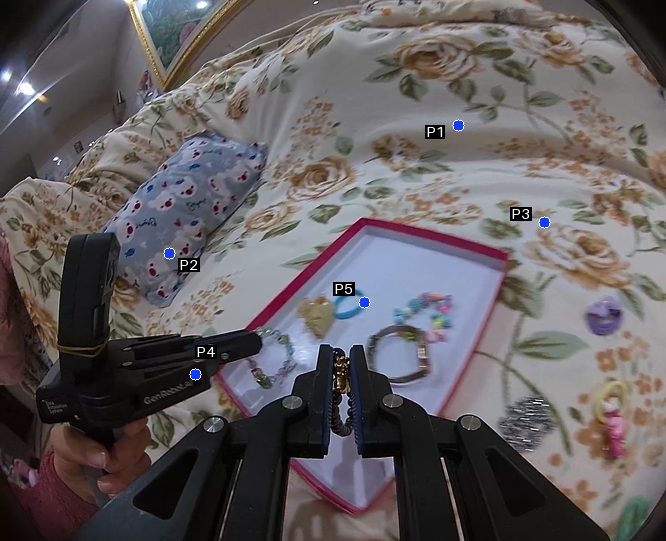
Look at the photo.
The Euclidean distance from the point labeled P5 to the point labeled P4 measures 201 millimeters.
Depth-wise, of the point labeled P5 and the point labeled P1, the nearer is the point labeled P5.
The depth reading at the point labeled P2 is 523 millimeters.
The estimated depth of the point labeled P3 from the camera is 261 millimeters.
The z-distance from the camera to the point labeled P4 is 121 millimeters.
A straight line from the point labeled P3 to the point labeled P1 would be 260 millimeters long.
